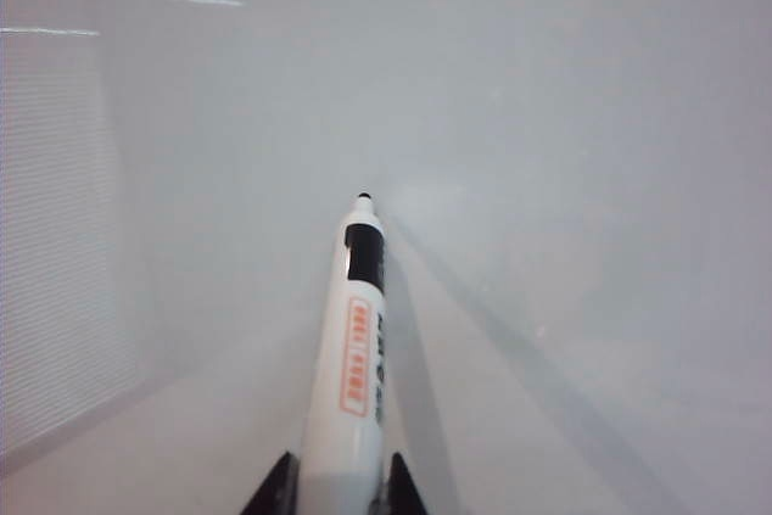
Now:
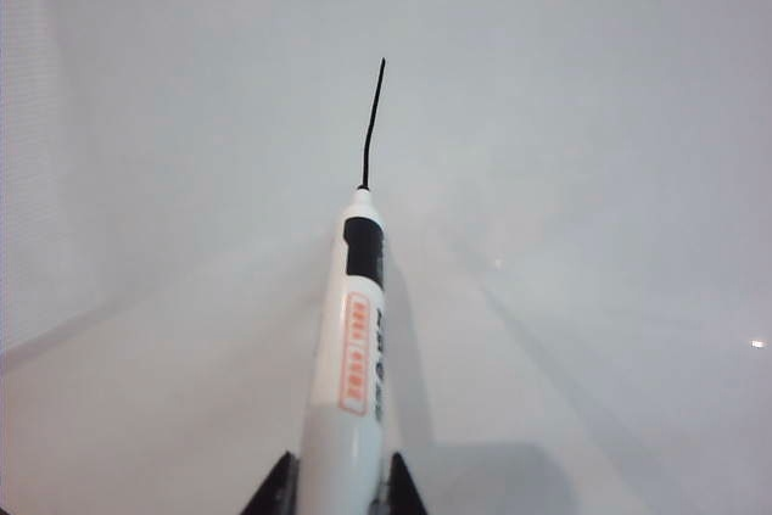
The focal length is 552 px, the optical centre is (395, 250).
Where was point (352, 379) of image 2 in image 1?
moved
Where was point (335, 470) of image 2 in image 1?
moved
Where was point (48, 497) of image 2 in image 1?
out of view
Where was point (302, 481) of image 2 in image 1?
on the gripper
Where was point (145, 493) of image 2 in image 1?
out of view
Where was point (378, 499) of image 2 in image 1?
on the gripper
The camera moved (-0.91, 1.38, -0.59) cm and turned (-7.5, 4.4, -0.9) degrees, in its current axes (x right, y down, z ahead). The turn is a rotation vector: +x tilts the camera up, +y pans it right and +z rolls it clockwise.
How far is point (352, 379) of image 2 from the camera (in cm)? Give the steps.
In image 1: it moved, so can't triangulate
Depth ≈ 10.2 cm
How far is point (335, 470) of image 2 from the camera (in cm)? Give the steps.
In image 1: it moved, so can't triangulate
Depth ≈ 8.7 cm
